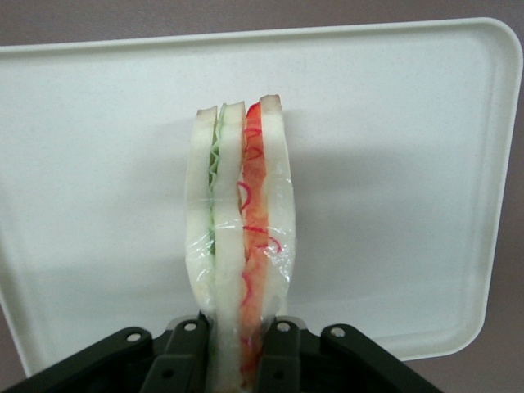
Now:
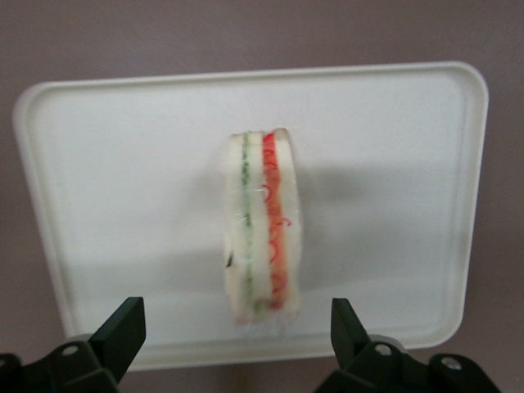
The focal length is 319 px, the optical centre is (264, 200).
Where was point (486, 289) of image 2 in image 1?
[511, 288]
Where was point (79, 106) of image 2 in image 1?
[14, 80]
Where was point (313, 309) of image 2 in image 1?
[315, 318]
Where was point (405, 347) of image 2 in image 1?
[419, 356]
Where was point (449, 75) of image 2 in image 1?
[475, 35]
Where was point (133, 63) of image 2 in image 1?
[81, 24]
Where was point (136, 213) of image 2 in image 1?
[97, 213]
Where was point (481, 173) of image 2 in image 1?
[509, 155]
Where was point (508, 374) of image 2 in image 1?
out of view
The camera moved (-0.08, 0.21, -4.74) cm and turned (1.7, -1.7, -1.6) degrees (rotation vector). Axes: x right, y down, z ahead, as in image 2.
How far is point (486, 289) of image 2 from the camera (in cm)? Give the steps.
Same point in image 1: (511, 288)
Lens distortion: small
Corrected for the turn = (511, 288) rotated by (-1.7, 1.7, 1.6) degrees = (526, 308)
Shift in x = 526 - 486 = 40 px
Pixels from centre = 526 - 264 = 262 px
Depth = (focal length * move right - pixels from centre * move ahead) / shift = (319 * (-0.08) - 262 * (-4.74)) / 40 = (-25.52 - (-1241.88)) / 40 = 1216.36 / 40 = 30.4 cm
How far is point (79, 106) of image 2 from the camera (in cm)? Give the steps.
Same point in image 1: (14, 80)
Lens distortion: small
Corrected for the turn = (14, 80) rotated by (-1.7, 1.7, 1.6) degrees = (35, 87)
Shift in x = 35 - 79 = -44 px
Pixels from centre = 35 - 264 = -229 px
Depth = (focal length * move right - pixels from centre * move ahead) / shift = (319 * (-0.08) - (-229) * (-4.74)) / (-44) = (-25.52 - 1085.46) / (-44) = -1110.98 / (-44) = 25.2 cm
